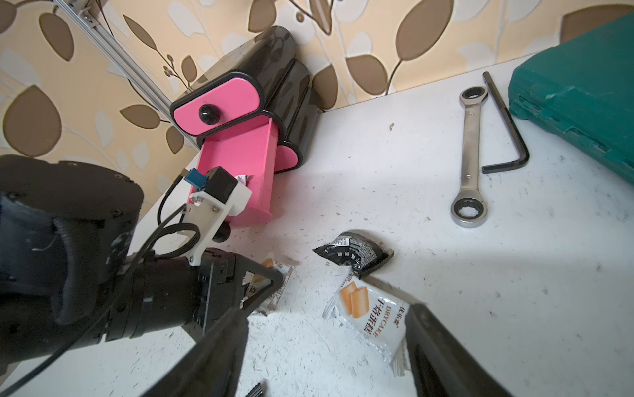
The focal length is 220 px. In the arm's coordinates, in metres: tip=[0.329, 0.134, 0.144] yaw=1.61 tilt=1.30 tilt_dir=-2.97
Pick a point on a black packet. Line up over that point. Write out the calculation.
Black packet: pixel (353, 254)
Going straight down, the gripper lands at: (395, 381)
Offset right in the image ≈ -0.016 m
Offset up in the image ≈ 0.101 m
Image right, in the arm's axes = (cos(yaw), sin(yaw)) = (cos(1.61), sin(1.61)) = (-0.039, 0.999)
Image up, in the arm's axes = (-sin(yaw), cos(yaw)) = (-0.999, -0.039)
Move = offset right × image right + offset up × image up = -0.016 × (-0.039, 0.999) + 0.101 × (-0.999, -0.039) = (-0.100, -0.020) m
New position = tip + move = (0.329, 0.134) + (-0.100, -0.020) = (0.229, 0.114) m
Distance to move = √((-0.100)² + (-0.020)²) = 0.102 m
Lined up already (within 0.02 m)? 0.102 ≥ 0.02, so no
